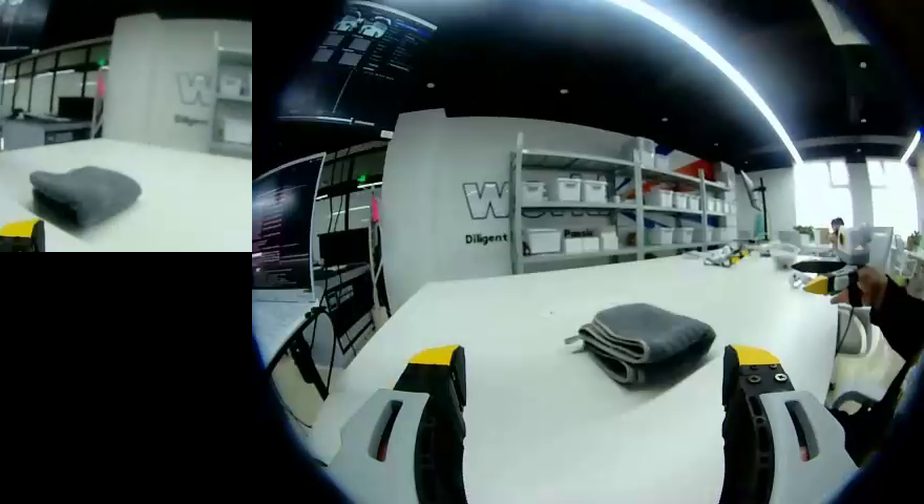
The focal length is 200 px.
Q1. What's the z-distance of the towel at (85,193) from the camera? Answer in feet.
A1. 1.0 feet

Q2. What's the z-distance of the spot at (172,20) from the camera? Answer in feet.
A2. 9.3 feet

Q3. What's the z-distance of the spot at (99,59) from the camera? Answer in feet.
A3. 13.4 feet

Q4. What's the z-distance of the spot at (235,114) from the camera? Answer in feet.
A4. 8.0 feet

Q5. What's the z-distance of the spot at (72,146) from the camera? Answer in feet.
A5. 3.3 feet

Q6. What's the z-distance of the spot at (182,51) from the camera? Answer in feet.
A6. 9.1 feet

Q7. For this image, is the spot at (137,16) less than 20 feet away from the camera?
A7. Yes

Q8. How far does the camera sit from the spot at (222,77)? Answer in feet.
A8. 6.9 feet

